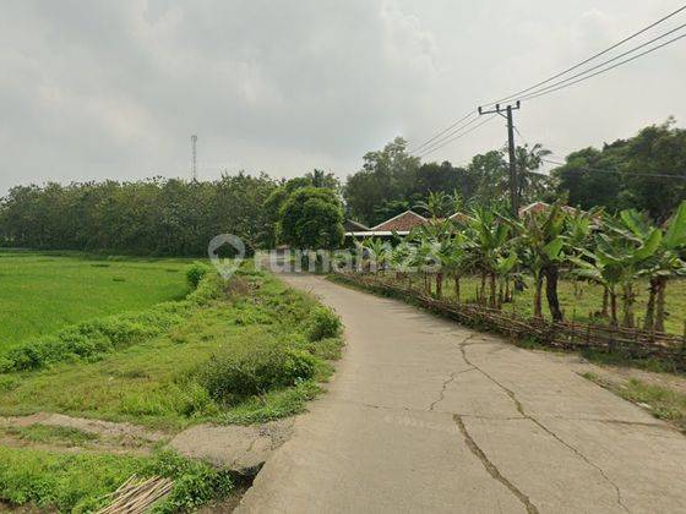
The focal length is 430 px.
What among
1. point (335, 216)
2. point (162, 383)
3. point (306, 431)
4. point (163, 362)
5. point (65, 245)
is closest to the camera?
point (306, 431)

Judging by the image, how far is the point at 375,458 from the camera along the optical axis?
481cm

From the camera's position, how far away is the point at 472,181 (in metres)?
58.1

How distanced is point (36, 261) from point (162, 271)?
15976 mm

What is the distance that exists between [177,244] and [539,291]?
145 feet

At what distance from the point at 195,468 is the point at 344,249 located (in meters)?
30.7

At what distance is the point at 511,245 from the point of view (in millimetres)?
12491

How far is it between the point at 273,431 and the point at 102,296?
16232mm

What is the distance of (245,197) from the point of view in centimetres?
4583

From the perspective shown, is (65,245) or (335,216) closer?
(335,216)

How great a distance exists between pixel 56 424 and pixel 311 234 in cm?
2424

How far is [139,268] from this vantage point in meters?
33.4

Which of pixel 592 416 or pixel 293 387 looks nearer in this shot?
pixel 592 416

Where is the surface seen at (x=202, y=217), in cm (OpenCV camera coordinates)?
(-1542, -436, 4633)

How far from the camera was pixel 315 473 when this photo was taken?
4.50 m

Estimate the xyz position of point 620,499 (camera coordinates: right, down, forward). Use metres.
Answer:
(2.56, 2.25, 4.09)

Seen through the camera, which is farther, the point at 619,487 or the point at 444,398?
the point at 444,398

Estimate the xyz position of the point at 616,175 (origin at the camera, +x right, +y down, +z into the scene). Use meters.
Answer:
(23.13, -6.90, 37.41)

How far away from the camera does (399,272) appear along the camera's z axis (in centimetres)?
2067

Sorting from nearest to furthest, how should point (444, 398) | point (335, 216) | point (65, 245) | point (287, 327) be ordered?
point (444, 398) → point (287, 327) → point (335, 216) → point (65, 245)

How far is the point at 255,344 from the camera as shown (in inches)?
344

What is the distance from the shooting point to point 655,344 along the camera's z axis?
8266mm

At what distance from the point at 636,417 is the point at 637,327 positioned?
4296mm
